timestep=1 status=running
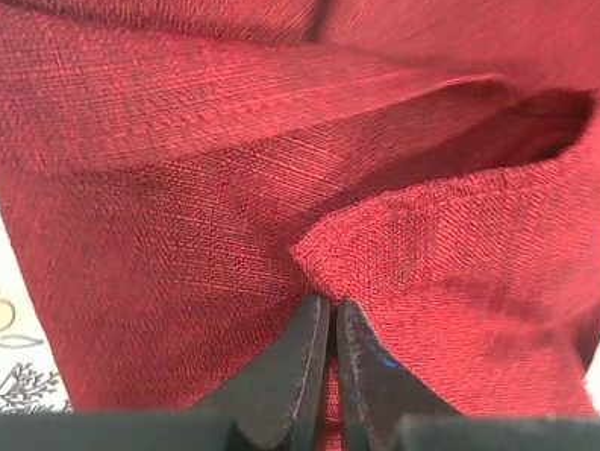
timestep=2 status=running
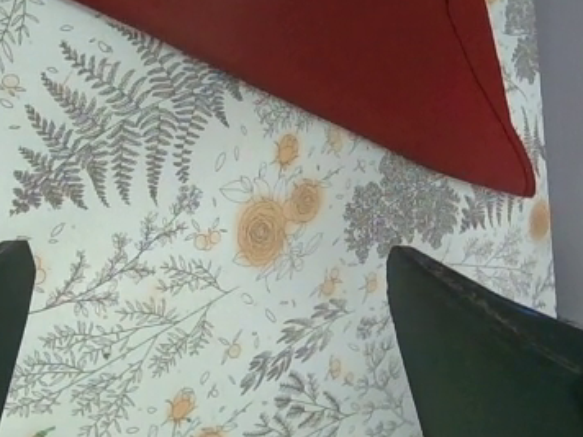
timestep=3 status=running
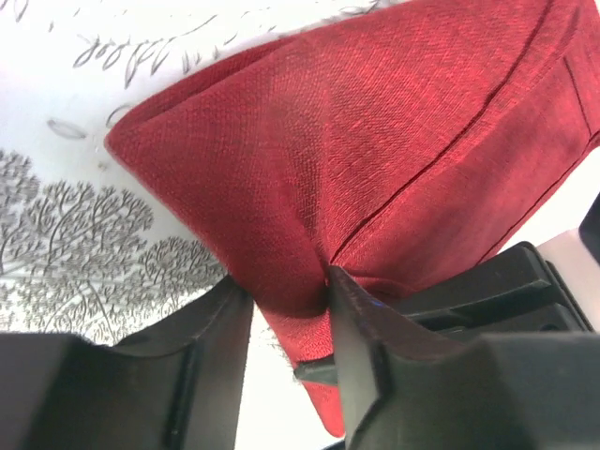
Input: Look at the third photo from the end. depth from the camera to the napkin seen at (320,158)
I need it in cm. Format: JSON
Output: {"answer_cm": 15.1}
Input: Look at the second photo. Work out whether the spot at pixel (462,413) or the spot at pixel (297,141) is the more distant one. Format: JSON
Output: {"answer": "spot at pixel (297,141)"}
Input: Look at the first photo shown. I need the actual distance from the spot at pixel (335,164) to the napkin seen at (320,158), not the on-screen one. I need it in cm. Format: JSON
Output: {"answer_cm": 0.5}
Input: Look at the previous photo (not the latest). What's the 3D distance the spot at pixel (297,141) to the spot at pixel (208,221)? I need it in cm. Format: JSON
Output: {"answer_cm": 8.7}
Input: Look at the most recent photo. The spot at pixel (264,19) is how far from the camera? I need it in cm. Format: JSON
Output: {"answer_cm": 9.3}
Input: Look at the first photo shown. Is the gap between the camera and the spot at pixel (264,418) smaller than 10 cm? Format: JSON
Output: {"answer": true}
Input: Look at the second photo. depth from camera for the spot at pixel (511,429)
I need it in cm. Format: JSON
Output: {"answer_cm": 9.3}
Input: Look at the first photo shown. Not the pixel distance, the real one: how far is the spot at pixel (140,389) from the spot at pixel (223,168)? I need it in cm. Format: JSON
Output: {"answer_cm": 5.9}
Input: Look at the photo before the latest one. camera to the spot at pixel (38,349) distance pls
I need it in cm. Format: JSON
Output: {"answer_cm": 31.8}
